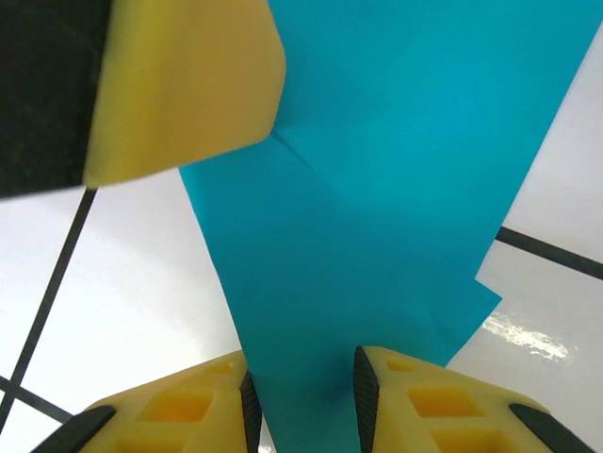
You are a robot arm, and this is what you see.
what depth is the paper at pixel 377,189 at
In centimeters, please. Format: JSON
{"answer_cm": 10.2}

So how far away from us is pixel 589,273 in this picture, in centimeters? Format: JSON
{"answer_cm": 9.5}

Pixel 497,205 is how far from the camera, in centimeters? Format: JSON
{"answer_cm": 9.8}

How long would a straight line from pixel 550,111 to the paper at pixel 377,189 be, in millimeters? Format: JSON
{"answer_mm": 49}

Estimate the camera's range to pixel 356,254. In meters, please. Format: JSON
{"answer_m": 0.102}

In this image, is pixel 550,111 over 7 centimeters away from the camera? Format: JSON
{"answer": true}

